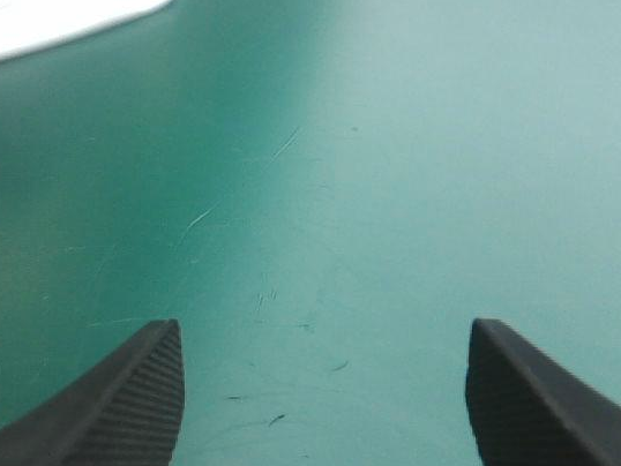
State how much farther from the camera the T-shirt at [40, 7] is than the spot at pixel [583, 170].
~0.054 m
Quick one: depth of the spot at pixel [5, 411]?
~0.215 m
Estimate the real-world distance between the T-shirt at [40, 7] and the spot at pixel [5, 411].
~0.290 m
